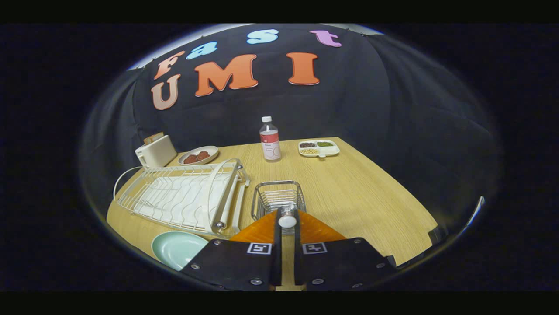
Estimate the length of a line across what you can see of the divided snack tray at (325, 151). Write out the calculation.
Physical span ~ 16.4 cm
Edge pixels: (298, 148), (339, 148)
Apparent span = 339 - 298 = 41 px
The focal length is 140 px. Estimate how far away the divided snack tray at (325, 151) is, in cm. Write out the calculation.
Depth = focal length * physical span / apparent span = 140 * 16.4 / 41 = 56.0 cm
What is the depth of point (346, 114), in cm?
64.8
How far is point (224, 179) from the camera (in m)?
0.422
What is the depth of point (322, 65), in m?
0.520
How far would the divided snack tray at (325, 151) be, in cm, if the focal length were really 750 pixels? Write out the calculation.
Depth = focal length * physical span / apparent span = 750 * 16.4 / 41 = 300.0 cm
